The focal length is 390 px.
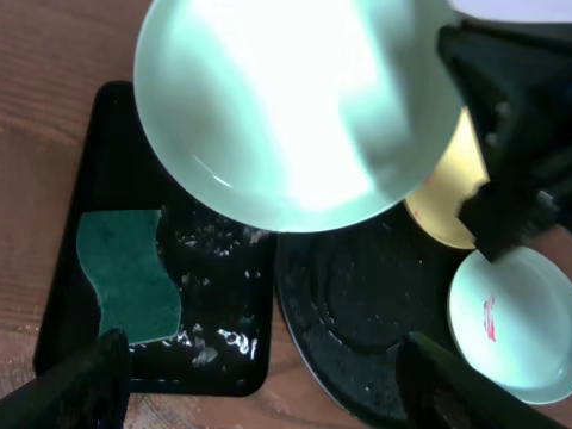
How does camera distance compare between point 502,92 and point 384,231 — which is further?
point 384,231

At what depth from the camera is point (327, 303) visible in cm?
41.9

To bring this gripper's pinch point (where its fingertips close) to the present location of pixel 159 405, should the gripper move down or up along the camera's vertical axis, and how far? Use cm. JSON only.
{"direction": "down", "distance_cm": 13.5}

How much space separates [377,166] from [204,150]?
109mm

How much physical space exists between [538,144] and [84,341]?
1.133ft

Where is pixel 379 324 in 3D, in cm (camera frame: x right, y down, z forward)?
(10.4, 12.3, 43.8)

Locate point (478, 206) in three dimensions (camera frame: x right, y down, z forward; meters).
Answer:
(0.081, -0.003, 0.167)

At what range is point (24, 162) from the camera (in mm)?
340

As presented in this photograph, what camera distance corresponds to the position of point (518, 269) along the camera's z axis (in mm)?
526

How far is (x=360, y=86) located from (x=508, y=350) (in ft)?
1.383

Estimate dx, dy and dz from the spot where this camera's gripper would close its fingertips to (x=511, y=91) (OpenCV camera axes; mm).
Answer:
(91, -80, 54)

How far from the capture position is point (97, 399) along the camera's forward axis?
78 millimetres

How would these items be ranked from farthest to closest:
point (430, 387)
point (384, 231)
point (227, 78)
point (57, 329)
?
point (384, 231), point (57, 329), point (227, 78), point (430, 387)

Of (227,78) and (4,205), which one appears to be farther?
(4,205)

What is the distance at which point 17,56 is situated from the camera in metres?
0.360

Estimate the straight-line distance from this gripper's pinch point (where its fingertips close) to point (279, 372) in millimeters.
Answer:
315

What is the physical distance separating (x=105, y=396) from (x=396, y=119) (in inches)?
8.23

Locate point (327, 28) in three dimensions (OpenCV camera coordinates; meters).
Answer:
(0.023, -0.104, 0.217)

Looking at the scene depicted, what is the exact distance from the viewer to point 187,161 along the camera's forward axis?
0.788 feet

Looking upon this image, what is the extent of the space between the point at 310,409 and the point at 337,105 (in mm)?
301

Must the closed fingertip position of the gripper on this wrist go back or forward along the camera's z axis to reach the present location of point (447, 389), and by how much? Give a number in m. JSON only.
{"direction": "back", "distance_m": 0.021}

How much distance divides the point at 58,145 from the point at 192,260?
0.167 meters

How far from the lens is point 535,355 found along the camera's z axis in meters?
0.500

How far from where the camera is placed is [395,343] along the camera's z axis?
44.0 centimetres

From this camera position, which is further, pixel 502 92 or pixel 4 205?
pixel 4 205

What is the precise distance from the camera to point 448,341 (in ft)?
1.535

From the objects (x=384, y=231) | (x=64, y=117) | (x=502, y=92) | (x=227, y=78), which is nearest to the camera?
(x=502, y=92)
